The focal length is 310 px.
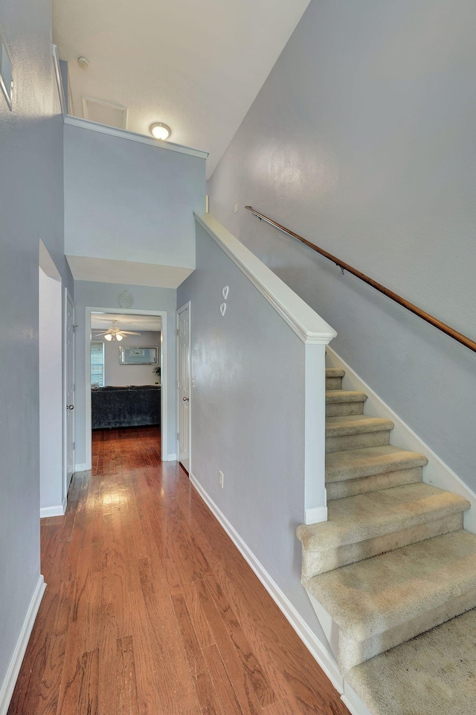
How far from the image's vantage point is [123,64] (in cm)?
375

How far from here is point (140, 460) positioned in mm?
4375

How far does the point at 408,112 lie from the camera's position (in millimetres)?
2178

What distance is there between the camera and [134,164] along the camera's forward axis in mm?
3164

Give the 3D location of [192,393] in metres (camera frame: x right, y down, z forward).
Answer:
(-0.52, 0.41, 3.55)

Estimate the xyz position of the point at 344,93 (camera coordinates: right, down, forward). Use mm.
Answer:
(953, -2354, 2764)

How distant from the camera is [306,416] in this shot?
60.2 inches

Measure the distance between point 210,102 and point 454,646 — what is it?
584 cm

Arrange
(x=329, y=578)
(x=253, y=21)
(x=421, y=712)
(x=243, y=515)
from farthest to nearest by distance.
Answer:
(x=253, y=21) → (x=243, y=515) → (x=329, y=578) → (x=421, y=712)

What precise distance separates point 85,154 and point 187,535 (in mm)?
3568

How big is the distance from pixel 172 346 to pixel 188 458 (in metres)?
1.54

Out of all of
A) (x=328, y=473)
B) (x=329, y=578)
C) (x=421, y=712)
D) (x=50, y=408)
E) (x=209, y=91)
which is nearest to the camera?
(x=421, y=712)

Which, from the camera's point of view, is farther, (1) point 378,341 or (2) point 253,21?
(2) point 253,21

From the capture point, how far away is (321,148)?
3.05 m

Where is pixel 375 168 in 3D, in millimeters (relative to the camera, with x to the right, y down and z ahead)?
(1091, -1499, 2461)

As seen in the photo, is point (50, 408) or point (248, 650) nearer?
point (248, 650)

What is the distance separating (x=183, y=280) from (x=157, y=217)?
32.4 inches

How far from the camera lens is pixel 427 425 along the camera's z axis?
208 centimetres

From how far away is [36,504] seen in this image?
5.96 feet

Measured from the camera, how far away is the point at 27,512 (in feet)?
5.25

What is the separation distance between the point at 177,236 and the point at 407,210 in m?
2.22

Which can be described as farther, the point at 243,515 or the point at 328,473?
the point at 243,515

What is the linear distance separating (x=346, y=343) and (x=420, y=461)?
3.63 feet
